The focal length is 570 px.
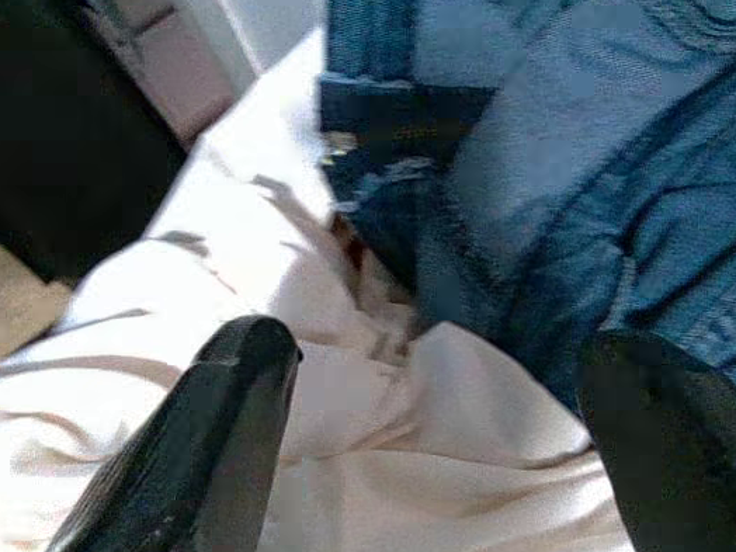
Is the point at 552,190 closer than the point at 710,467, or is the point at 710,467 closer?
the point at 710,467

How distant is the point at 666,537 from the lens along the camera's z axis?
0.07m

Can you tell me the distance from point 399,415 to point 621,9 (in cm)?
14.8

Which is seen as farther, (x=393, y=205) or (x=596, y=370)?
(x=393, y=205)

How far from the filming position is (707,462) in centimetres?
6.4

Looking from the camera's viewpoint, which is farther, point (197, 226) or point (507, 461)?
point (197, 226)

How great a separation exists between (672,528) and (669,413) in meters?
0.01

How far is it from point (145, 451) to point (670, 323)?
0.503 ft

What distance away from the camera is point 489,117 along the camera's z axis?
7.71 inches

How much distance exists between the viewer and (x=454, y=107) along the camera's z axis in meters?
0.20

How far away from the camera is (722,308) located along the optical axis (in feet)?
0.54

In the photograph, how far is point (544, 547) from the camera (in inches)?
5.53

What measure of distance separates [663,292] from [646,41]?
0.270ft

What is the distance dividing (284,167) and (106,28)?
0.29 meters

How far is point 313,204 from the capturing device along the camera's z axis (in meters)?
0.21

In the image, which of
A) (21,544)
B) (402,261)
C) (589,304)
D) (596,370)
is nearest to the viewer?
(596,370)

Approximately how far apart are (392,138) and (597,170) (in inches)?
2.84

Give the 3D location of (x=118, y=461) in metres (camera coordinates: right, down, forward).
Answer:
(-0.028, 0.021, 0.065)

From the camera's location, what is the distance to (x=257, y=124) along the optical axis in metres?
0.21

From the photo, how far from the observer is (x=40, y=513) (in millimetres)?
142

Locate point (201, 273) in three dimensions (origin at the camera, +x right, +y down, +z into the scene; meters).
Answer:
(-0.049, -0.001, 0.169)

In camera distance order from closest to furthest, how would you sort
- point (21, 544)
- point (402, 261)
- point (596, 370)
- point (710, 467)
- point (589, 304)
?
point (710, 467), point (596, 370), point (21, 544), point (589, 304), point (402, 261)

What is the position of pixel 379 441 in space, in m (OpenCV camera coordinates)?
(0.003, 0.046, 0.156)
